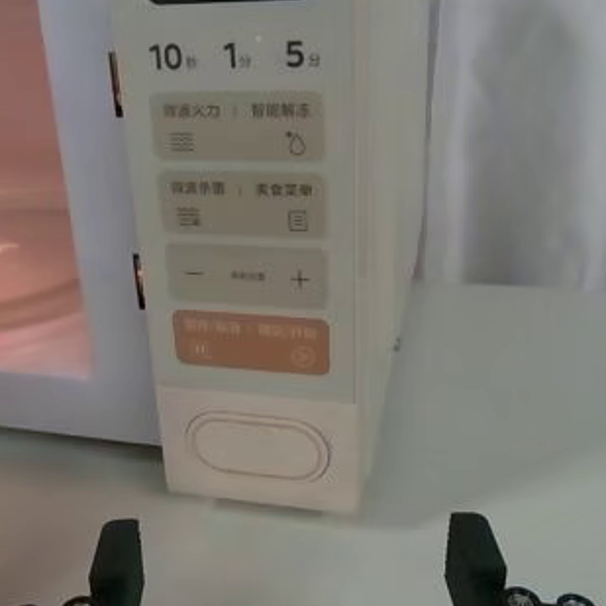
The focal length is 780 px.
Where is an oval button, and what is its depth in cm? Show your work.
Position in the image: (234, 444)
Endpoints: (190, 439), (328, 453)
Size in the image = sqrt((328 - 190)^2 + (453 - 439)^2) = 139 px
True size ≈ 5.6 cm
Depth = focal length * true size / size in the image = 780 * 5.6 / 139 = 31.4 cm
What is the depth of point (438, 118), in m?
0.583
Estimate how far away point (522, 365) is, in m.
0.433
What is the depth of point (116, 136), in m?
0.266
